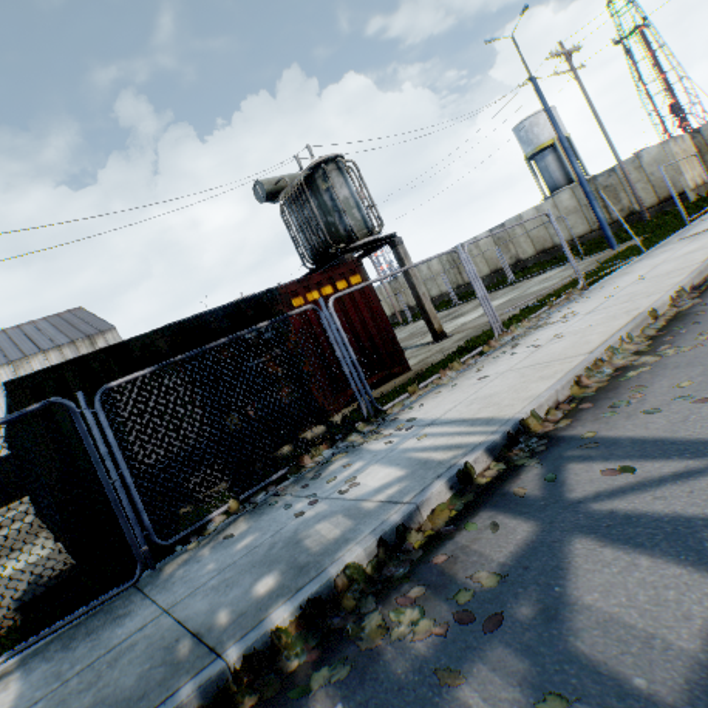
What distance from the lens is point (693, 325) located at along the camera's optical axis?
6880 mm

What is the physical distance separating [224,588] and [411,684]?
7.15 ft

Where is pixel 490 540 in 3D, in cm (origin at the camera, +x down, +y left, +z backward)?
(134, -97, -383)

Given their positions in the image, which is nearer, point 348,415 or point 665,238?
point 348,415

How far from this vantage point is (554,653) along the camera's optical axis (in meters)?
2.62

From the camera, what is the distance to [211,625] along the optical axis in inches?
151

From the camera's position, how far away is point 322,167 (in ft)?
47.5

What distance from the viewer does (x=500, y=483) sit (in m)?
4.69

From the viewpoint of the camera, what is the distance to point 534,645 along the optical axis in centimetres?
272

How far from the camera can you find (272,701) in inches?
121

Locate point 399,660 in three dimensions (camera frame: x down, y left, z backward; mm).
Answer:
(1725, -239, -2991)

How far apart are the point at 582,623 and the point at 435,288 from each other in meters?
38.3

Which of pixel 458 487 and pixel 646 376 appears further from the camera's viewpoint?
pixel 646 376

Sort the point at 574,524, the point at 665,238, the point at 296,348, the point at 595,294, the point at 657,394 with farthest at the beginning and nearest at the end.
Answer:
the point at 665,238
the point at 595,294
the point at 296,348
the point at 657,394
the point at 574,524

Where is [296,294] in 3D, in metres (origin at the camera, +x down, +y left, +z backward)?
(-1.33, 1.31, -10.72)

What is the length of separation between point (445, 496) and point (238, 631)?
207 cm

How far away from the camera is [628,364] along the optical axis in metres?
6.45

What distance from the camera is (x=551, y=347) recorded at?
8.22 m

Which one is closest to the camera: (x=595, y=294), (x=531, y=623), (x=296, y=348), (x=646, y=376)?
(x=531, y=623)

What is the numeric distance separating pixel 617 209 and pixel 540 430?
2810cm

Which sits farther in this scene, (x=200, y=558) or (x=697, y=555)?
(x=200, y=558)

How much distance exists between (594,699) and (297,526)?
3.26 metres

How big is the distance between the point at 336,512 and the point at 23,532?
13372 millimetres
